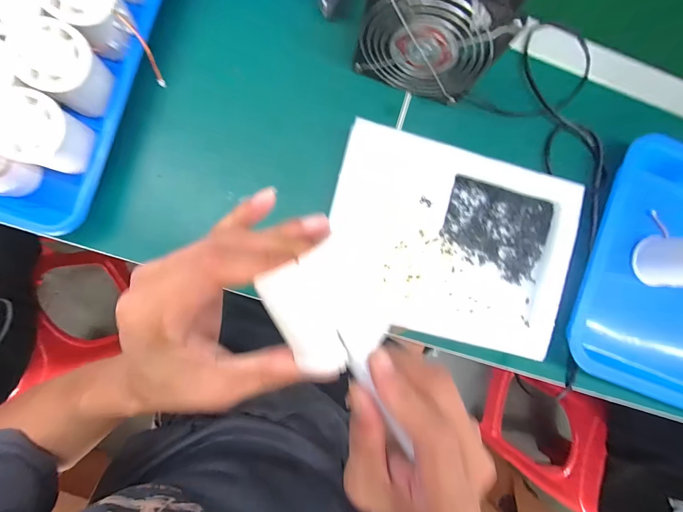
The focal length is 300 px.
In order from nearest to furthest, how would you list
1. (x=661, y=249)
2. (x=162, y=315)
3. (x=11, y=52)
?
(x=162, y=315) < (x=11, y=52) < (x=661, y=249)

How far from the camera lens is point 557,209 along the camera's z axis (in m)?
0.320

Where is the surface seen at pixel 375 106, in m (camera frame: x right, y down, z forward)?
(0.038, -0.167, 0.339)

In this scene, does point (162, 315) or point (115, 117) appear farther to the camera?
point (115, 117)

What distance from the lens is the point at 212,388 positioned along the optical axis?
0.528 feet

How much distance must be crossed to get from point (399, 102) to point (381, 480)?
1.093 ft

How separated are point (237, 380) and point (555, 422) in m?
1.333

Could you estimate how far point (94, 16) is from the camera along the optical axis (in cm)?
24.9

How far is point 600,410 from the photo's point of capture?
2.338 ft

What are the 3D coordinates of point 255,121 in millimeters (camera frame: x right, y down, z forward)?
(-99, -155, 348)

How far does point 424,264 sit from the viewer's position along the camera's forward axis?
0.309 metres

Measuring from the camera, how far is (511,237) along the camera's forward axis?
32.3 centimetres

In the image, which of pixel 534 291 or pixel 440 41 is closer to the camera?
pixel 440 41

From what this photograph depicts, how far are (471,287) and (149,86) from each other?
1.246ft

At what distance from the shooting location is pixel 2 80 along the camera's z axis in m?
0.237

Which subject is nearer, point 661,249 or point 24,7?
point 24,7

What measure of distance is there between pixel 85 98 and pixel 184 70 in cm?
9.4

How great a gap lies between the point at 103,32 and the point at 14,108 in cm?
9.6

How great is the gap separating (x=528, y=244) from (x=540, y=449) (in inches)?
48.90

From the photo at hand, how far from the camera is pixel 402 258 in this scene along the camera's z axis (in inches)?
12.16

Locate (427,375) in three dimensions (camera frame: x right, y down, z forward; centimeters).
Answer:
(4.6, 6.4, 16.3)

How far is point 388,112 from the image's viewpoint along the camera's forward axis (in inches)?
13.00

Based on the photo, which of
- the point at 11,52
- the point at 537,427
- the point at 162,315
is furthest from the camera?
the point at 537,427
